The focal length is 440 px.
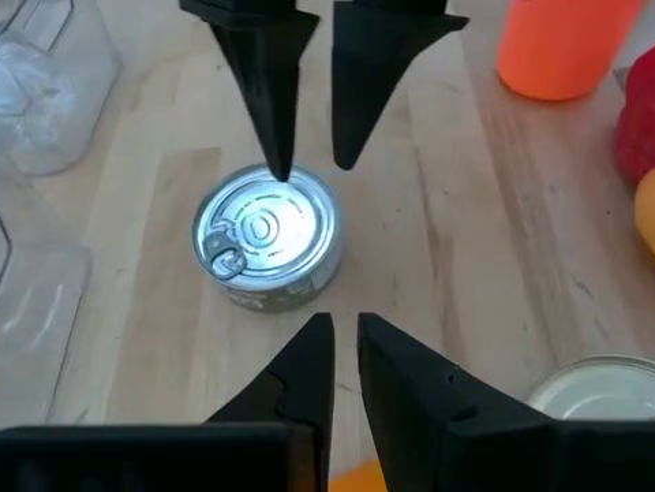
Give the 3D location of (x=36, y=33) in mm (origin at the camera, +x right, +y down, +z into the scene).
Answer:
(-211, -154, 306)

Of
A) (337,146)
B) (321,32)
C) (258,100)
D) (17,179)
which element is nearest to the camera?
(258,100)

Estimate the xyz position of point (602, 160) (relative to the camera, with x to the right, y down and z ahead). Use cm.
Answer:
(17.3, -5.4, 28.8)

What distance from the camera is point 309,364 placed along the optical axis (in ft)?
0.25

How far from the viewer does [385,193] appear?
11.58 inches

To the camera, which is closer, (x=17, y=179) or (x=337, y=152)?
(x=337, y=152)

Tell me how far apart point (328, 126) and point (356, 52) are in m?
0.14

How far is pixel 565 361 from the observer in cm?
22.8

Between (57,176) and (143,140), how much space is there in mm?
74

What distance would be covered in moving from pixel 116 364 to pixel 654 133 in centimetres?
31.8

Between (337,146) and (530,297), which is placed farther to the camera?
(530,297)

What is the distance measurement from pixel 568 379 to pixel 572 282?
3.18 inches

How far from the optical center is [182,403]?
236mm

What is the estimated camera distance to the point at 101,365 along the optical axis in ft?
0.83

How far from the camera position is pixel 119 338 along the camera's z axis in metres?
0.26

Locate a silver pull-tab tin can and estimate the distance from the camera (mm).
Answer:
(266, 243), 237 mm

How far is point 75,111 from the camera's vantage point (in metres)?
0.34

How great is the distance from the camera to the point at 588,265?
25.3 cm
